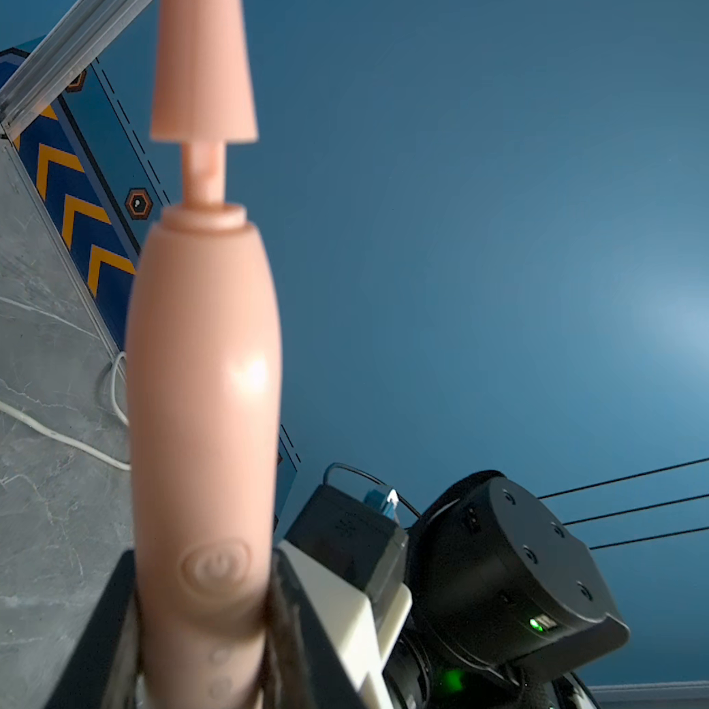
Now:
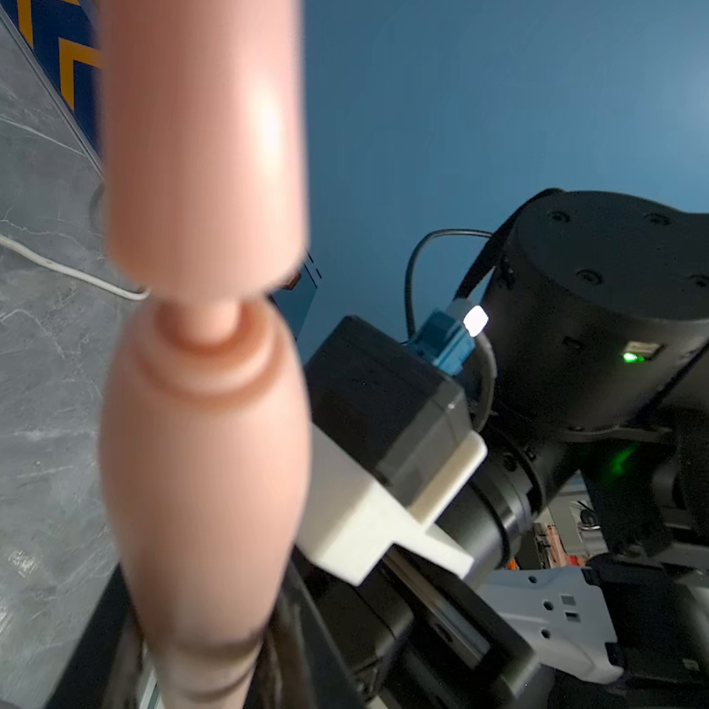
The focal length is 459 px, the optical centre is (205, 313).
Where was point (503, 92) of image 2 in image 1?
[442, 322]
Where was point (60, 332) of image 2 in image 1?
[52, 497]
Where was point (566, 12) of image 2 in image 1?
[482, 271]
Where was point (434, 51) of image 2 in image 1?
[384, 286]
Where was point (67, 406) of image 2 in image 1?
[47, 572]
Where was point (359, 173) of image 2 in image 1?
[330, 372]
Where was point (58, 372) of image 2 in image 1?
[45, 537]
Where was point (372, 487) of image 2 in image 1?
moved
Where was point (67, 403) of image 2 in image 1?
[48, 570]
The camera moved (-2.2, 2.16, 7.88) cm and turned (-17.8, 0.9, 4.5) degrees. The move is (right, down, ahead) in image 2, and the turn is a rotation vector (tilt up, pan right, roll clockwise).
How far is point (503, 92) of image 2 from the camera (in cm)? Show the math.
Same point in image 1: (442, 322)
Lens distortion: small, but non-square pixels can throw off triangulation
Depth by eye ≈ 44.3 cm
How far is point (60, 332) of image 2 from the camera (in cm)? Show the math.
Same point in image 1: (52, 497)
Lens distortion: small, but non-square pixels can throw off triangulation
Depth by eye ≈ 43.4 cm
